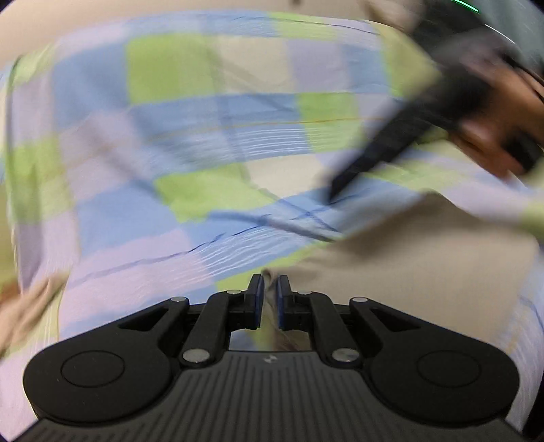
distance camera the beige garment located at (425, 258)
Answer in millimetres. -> About 193 mm.
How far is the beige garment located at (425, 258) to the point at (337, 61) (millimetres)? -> Close to 565 mm.
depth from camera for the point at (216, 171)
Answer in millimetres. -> Estimated at 447 mm.
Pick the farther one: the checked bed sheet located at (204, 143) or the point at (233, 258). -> The checked bed sheet located at (204, 143) is the farther one.
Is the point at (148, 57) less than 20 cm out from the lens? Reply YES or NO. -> NO.
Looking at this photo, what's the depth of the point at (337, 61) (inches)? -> The depth is 21.3 in.
